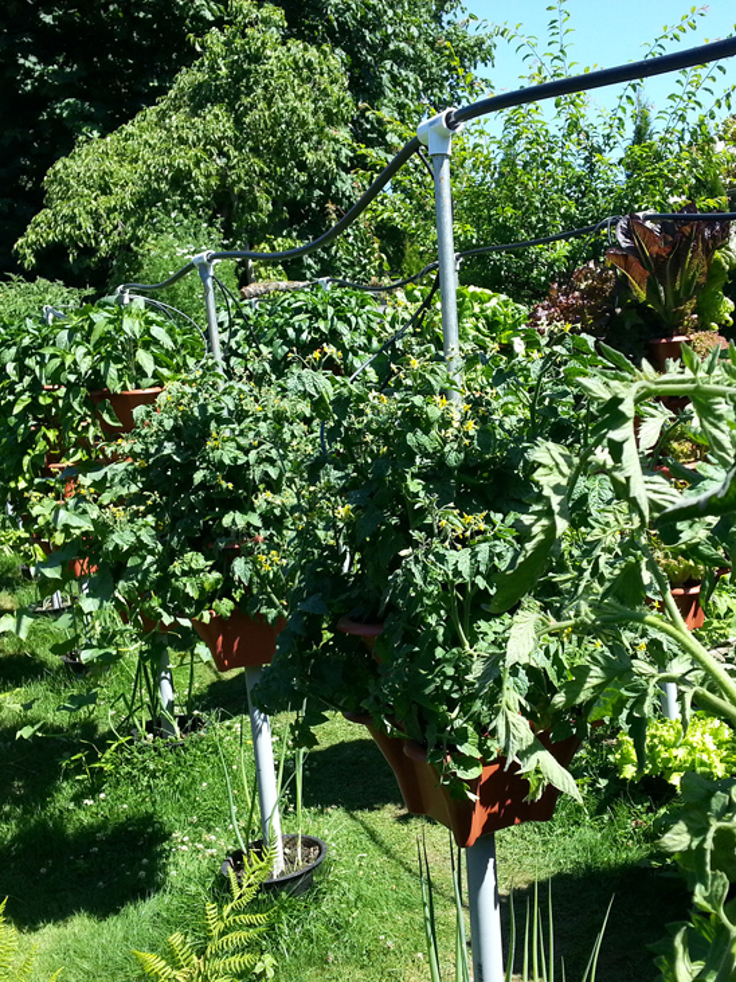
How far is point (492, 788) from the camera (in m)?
1.759
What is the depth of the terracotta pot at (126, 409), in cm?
398.2
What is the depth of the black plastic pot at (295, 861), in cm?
342.6
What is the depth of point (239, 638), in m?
2.941
